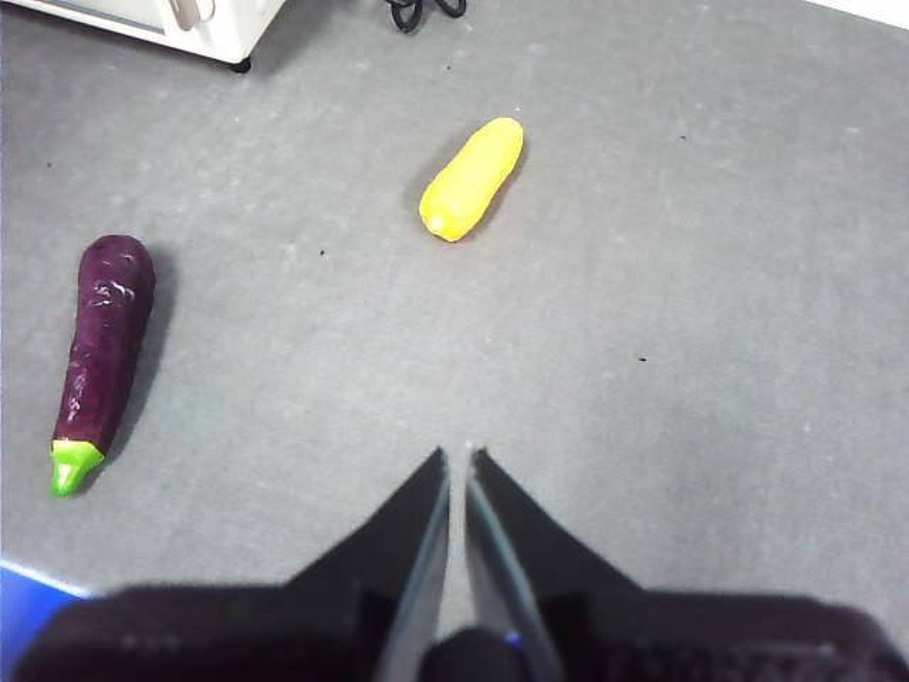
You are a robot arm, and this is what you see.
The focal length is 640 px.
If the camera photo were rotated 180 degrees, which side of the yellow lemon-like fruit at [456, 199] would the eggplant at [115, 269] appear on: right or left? Right.
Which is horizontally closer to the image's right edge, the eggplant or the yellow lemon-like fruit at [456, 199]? The yellow lemon-like fruit.
